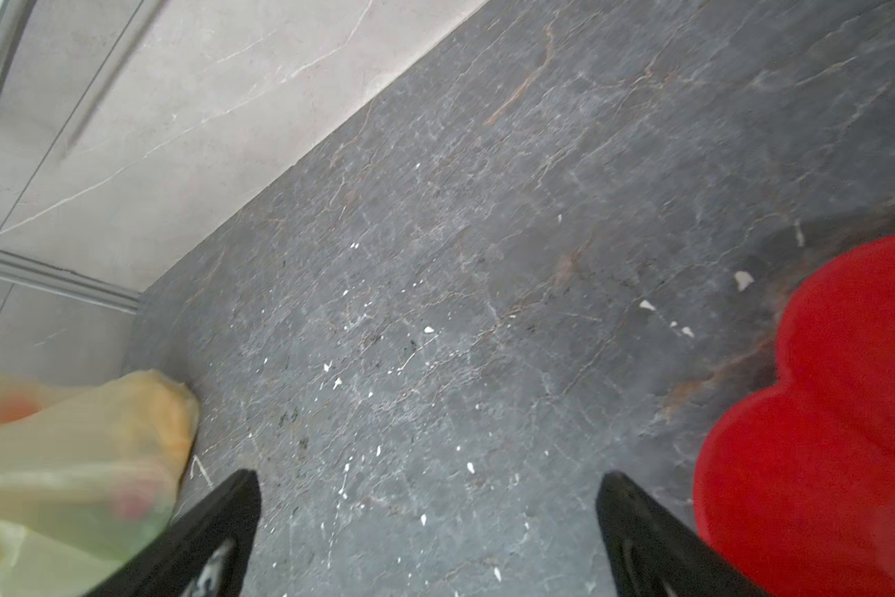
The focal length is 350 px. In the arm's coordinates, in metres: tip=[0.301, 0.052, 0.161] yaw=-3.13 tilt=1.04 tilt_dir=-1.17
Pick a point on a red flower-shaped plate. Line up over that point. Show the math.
Red flower-shaped plate: at (840, 406)
Where the gripper would land: (564, 476)
Error right in the image ~ 0.119 m
Error up in the image ~ 0.025 m
Image right, in the arm's axes = (cos(yaw), sin(yaw)) = (cos(-3.13), sin(-3.13)) = (-1.000, -0.012)
Image up, in the arm's axes = (-sin(yaw), cos(yaw)) = (0.012, -1.000)
Move = error right * image right + error up * image up = 0.119 * (-1.000, -0.012) + 0.025 * (0.012, -1.000) = (-0.119, -0.026) m
Target = tip + move = (0.301, 0.052) + (-0.119, -0.026) = (0.182, 0.026) m
Distance to move = sqrt((-0.119)**2 + (-0.026)**2) = 0.122 m
Lined up before the move (within 0.02 m)? 0.122 >= 0.02, so no
